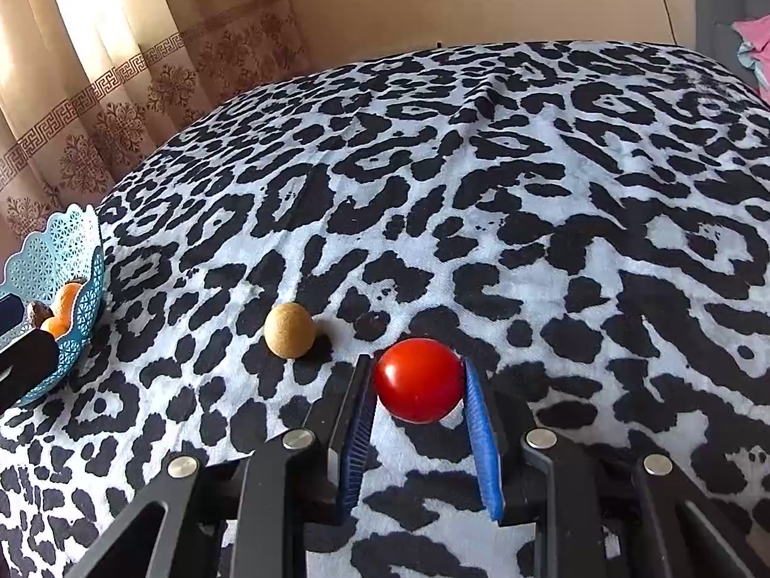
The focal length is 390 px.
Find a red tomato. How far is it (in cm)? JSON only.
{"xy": [417, 378], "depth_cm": 11.0}
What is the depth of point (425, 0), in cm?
129.1
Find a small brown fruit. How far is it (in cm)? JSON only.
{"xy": [288, 324], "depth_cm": 17.4}
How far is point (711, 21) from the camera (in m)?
0.963
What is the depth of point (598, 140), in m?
0.238
